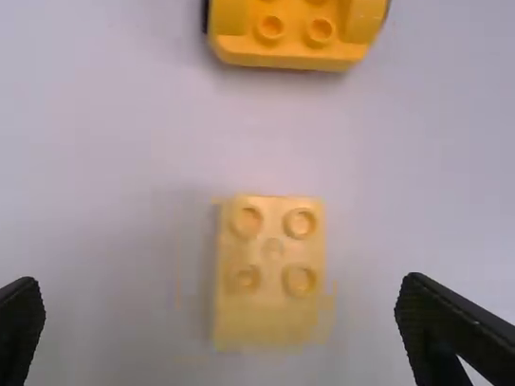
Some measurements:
| the small yellow block near (273, 272) left/right of gripper | right |
| the small yellow block near (273, 272) depth estimate | 11 cm |
